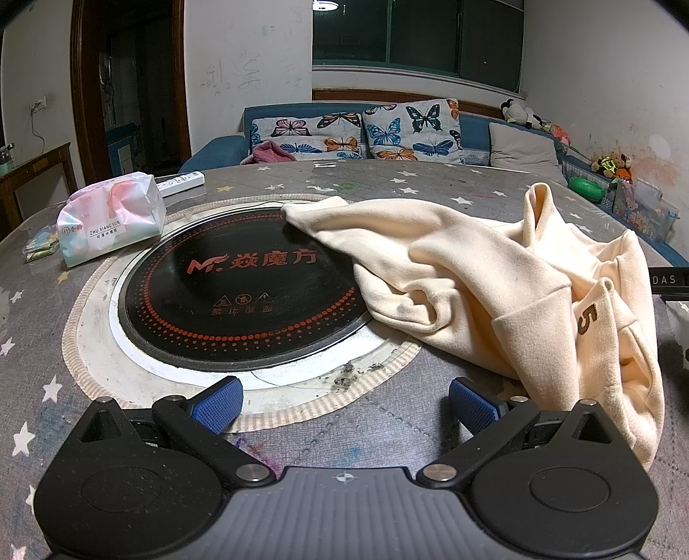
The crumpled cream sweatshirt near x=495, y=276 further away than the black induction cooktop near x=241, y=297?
No

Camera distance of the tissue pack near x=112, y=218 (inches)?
9.8 inches

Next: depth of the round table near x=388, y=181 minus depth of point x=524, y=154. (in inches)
-51.8 inches

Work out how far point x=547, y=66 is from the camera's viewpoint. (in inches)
71.0 inches

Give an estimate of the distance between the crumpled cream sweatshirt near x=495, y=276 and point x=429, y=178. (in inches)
13.8 inches

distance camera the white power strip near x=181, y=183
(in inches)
15.8 inches

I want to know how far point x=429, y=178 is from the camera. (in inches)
18.1 inches

